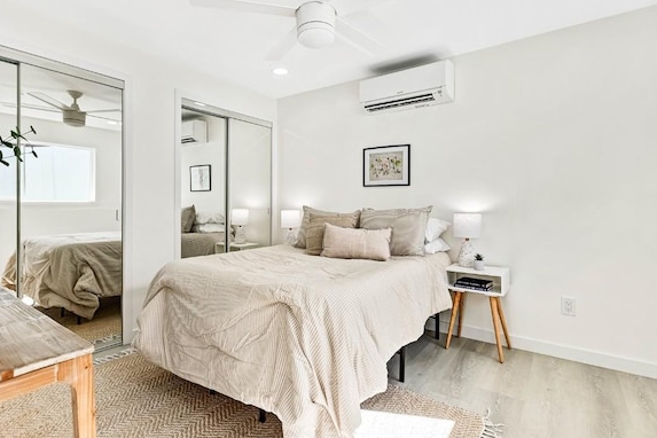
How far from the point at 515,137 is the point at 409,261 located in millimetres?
1393

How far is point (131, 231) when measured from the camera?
114 inches

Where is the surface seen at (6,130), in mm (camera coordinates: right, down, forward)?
(-2135, -590, 2254)

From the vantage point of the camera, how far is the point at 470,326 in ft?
10.4

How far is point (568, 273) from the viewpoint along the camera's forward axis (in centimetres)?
275

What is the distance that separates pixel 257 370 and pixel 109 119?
2366 mm

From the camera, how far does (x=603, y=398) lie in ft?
7.16

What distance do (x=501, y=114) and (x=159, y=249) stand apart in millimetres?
3171

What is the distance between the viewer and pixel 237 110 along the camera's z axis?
3.88 meters

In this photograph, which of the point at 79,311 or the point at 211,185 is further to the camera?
the point at 211,185

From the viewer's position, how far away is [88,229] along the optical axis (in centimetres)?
272

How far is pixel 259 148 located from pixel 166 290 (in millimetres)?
2407

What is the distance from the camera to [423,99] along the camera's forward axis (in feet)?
10.5

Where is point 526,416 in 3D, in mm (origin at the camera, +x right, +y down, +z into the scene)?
(1074, 1073, 1984)

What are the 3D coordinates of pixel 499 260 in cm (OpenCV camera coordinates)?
(143, 35, 303)

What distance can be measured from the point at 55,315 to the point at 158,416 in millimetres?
1424

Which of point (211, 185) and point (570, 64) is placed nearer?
point (570, 64)

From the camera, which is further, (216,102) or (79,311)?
(216,102)

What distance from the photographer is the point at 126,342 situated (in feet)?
9.55

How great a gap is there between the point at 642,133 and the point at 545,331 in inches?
61.9

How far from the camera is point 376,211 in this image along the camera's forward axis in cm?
318
